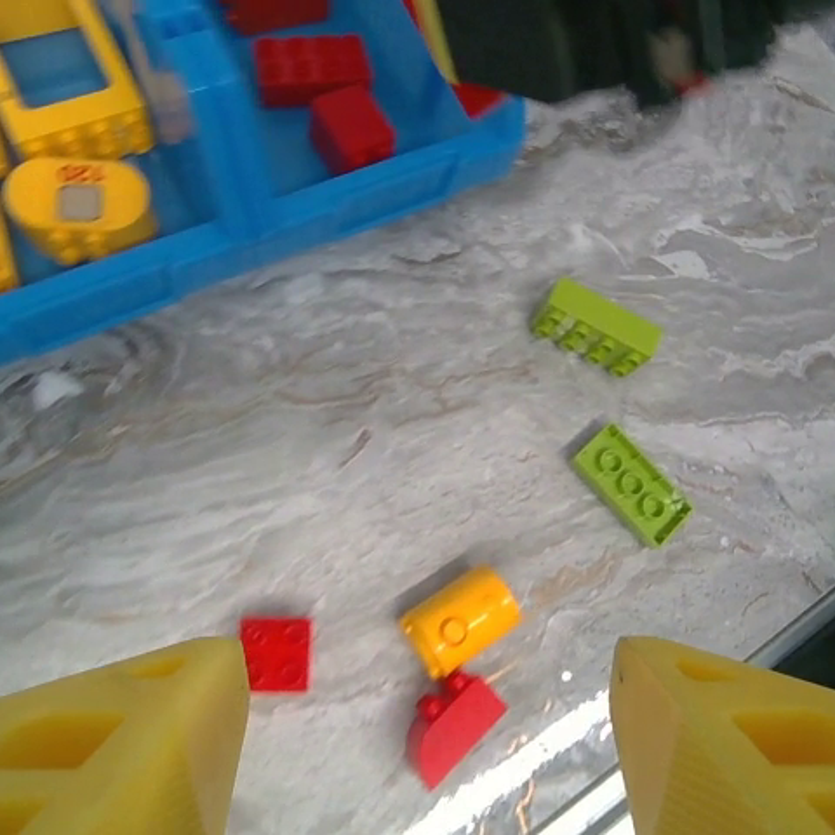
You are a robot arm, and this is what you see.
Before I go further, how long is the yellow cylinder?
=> 2.0 inches
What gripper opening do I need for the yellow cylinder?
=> 1.3 inches
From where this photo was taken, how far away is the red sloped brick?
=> 11.3 inches
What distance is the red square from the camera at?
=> 11.6 inches
